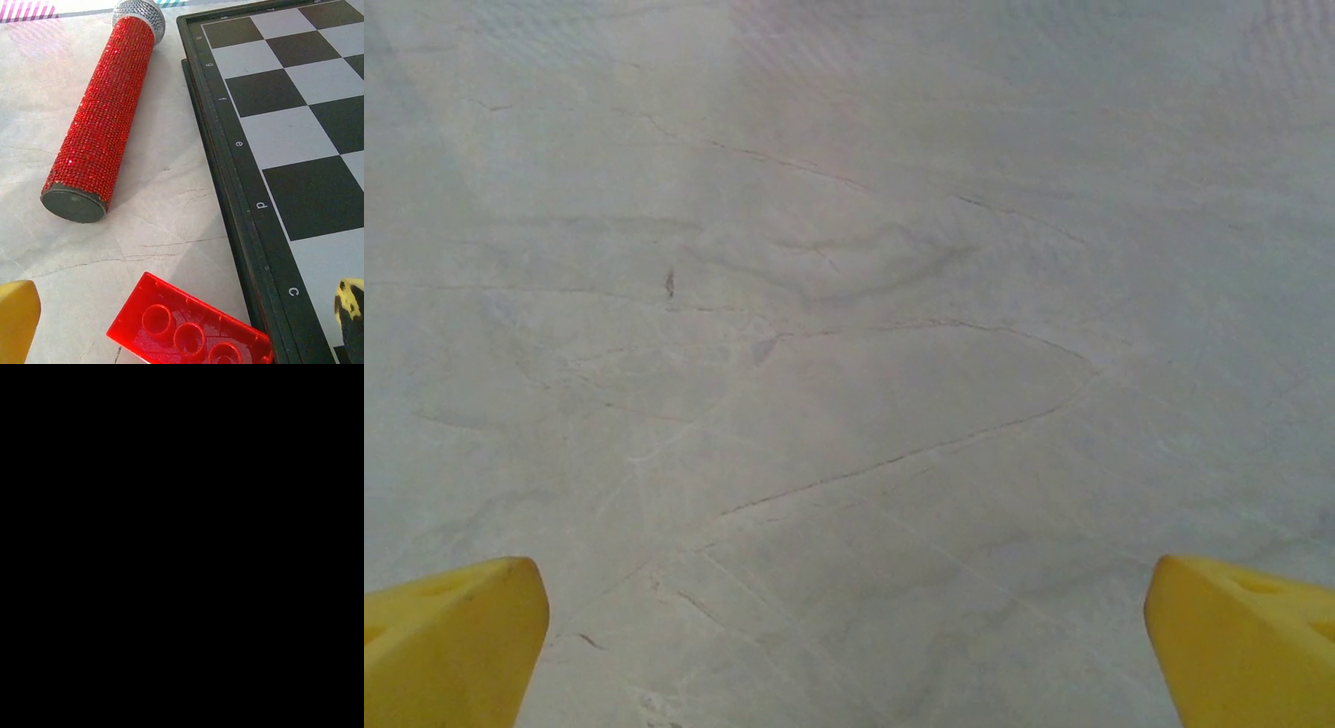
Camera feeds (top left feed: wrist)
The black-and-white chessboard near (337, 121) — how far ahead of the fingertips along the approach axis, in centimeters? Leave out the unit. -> 9.3
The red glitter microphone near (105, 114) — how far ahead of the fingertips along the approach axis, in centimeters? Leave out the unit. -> 12.9
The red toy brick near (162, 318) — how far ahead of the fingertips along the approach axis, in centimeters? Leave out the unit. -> 2.3
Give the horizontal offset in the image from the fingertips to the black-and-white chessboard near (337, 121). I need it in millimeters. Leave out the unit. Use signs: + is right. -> +83
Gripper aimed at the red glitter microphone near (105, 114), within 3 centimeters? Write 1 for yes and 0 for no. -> 0
